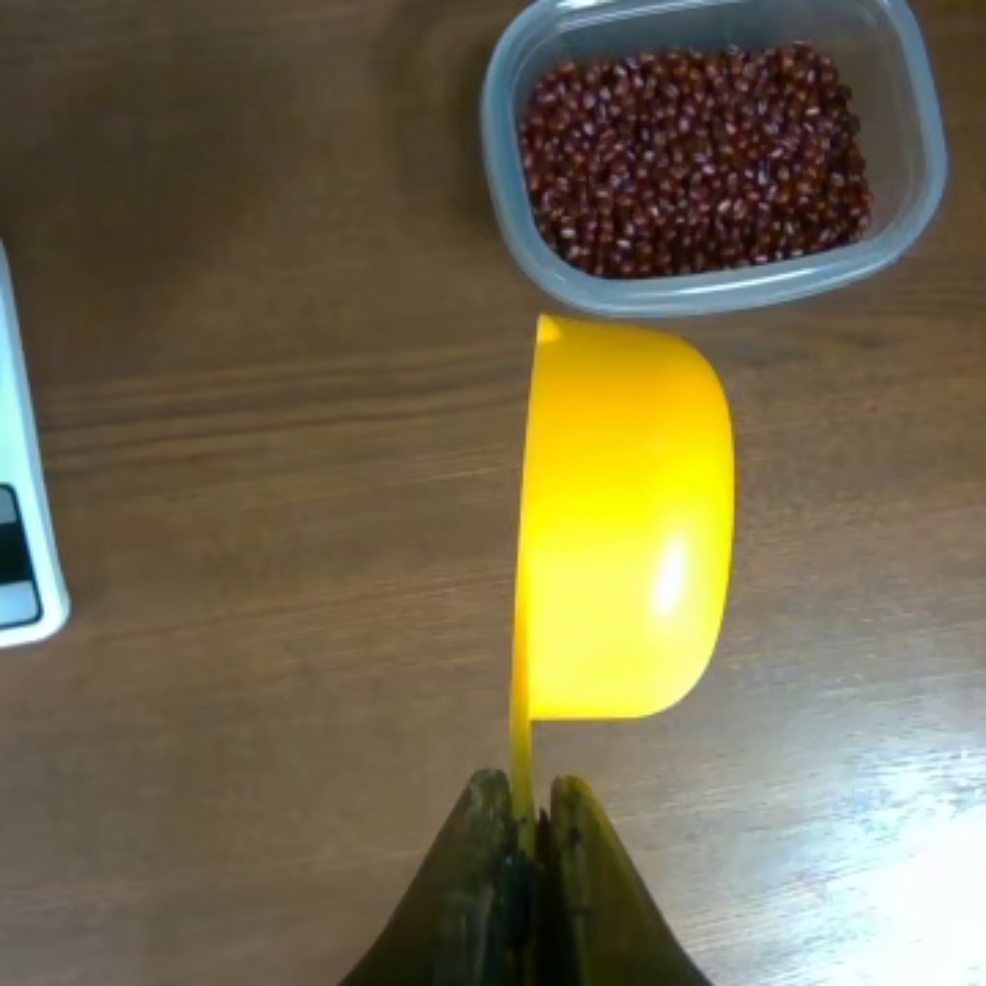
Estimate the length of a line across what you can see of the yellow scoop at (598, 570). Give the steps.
Actual span ≈ 2.7 cm
Edges: (518, 565), (726, 578)
Span in pixels = √((726 − 518)² + (578 − 565)²) = 208 px
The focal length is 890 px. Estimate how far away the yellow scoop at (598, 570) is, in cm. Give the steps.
Depth = focal length × actual span / span in pixels = 890 × 2.7 / 208 = 11.6 cm
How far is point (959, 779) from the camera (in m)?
0.38
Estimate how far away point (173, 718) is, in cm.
36.2
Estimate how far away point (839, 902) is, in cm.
37.5
